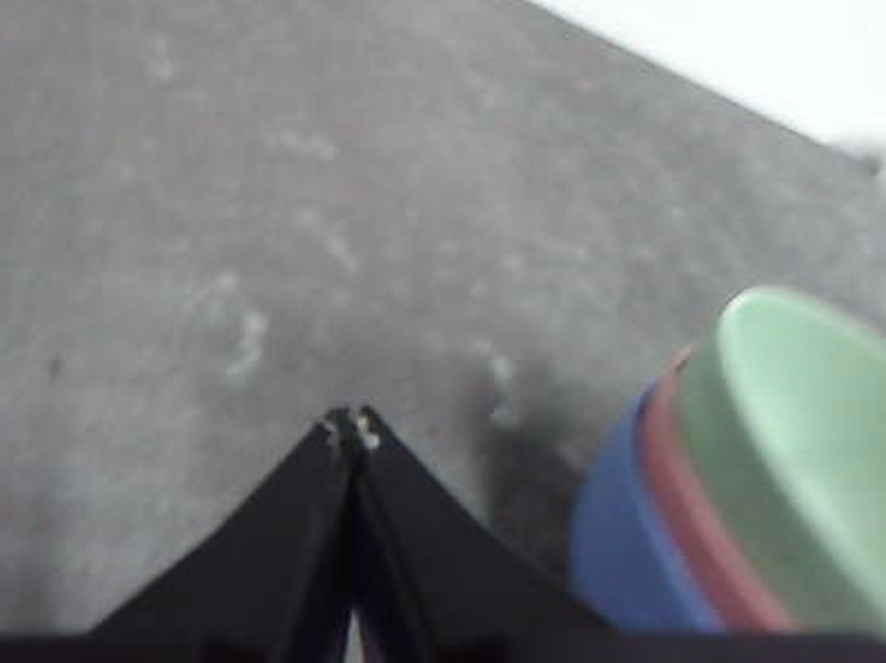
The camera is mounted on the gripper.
Prompt: Before approaching the red bowl near <726, 579>, how far must I move horizontally and vertically to be lined up? I need it in centimetres. Just the number. Positive means right and up.
Response: (9.6, -10.0)

Prompt: How far in front of the end effector tip, along its axis, is the red bowl near <726, 579>? I need it in centimetres. Just the number.
Response: 9.7

Prompt: how should u move the fingers to reach the green bowl near <860, 490> (side, height, depth)
I need it in centimetres. Just the number. Positive means right and up and forward.
Response: (18.5, -14.4, 19.8)

